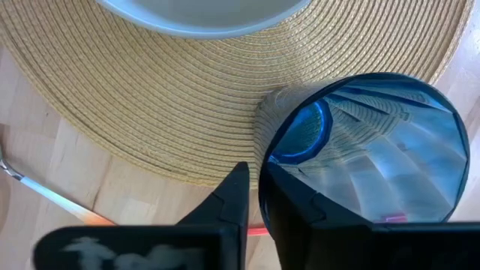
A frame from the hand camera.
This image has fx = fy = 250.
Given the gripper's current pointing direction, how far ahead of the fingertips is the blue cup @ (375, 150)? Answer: about 3.2 centimeters
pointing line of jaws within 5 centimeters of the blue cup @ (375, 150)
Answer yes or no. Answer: no
